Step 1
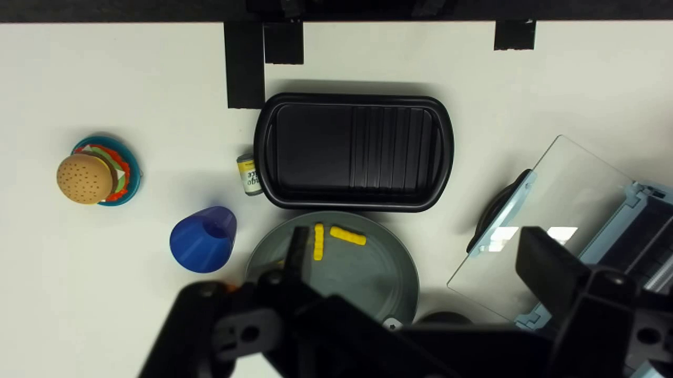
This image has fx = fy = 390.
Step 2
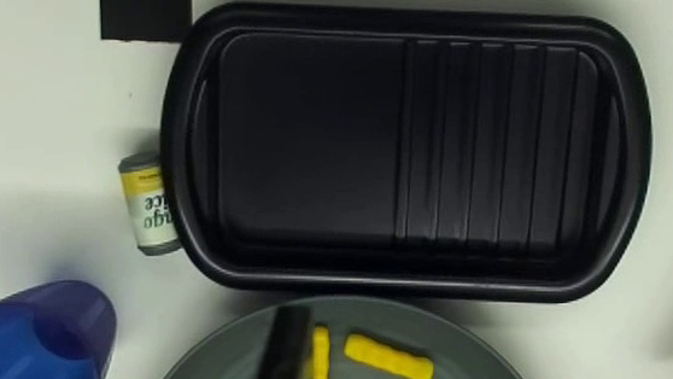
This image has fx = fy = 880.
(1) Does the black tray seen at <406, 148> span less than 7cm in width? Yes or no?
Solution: no
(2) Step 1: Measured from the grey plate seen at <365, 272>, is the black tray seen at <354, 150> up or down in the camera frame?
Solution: up
